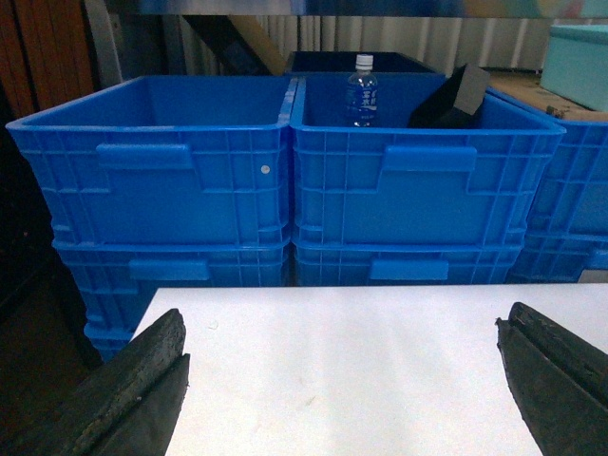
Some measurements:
**Say the depth of point column 287, row 164.
[A] 69.2 centimetres
[B] 46.9 centimetres**
B

**If I drew a straight line from point column 463, row 191 to point column 579, row 34, how long would it be?
[A] 21.2 centimetres
[B] 59.5 centimetres
[C] 35.5 centimetres
[D] 99.9 centimetres**
C

**How far into the scene is point column 579, row 34, counting from the camera?
[A] 9.5 centimetres
[B] 17.4 centimetres
[C] 31.9 centimetres
[D] 58.4 centimetres**
D

**Is point column 463, row 191 out past 20 centimetres from the camera?
[A] Yes
[B] No**
A

**What's the z-distance of point column 313, row 218 from the camera?
[A] 23.6 centimetres
[B] 49.0 centimetres
[C] 11.3 centimetres**
B

**What is the distance between the camera and point column 548, row 374?
[A] 2.2 centimetres
[B] 15.3 centimetres
[C] 8.0 centimetres
[D] 4.2 centimetres**
C

